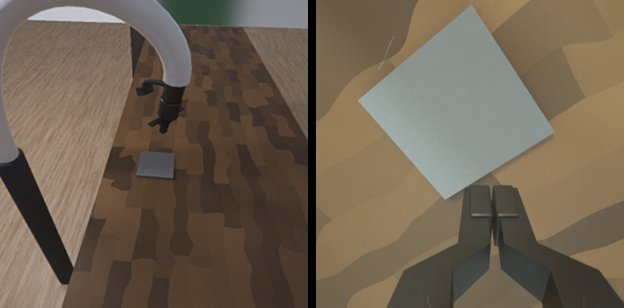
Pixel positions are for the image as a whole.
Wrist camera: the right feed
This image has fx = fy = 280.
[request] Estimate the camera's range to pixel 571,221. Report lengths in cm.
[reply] I'd say 25cm.
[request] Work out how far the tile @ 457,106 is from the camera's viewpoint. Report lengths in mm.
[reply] It's about 207mm away.
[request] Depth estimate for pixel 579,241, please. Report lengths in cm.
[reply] Somewhere near 26cm.
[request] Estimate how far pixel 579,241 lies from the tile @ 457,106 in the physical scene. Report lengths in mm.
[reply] About 171mm.
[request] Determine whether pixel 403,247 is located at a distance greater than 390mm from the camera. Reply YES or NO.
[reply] NO
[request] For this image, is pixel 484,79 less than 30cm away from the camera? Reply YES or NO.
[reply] YES
